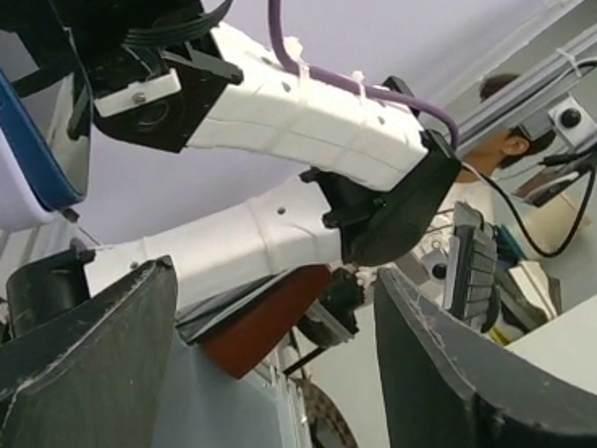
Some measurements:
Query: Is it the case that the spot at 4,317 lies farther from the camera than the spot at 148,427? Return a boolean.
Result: true
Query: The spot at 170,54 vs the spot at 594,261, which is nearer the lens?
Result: spot at 170,54
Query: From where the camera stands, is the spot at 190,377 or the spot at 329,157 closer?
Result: spot at 329,157
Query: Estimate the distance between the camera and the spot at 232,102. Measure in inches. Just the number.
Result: 13.4
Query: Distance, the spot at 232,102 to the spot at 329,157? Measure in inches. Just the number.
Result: 4.1
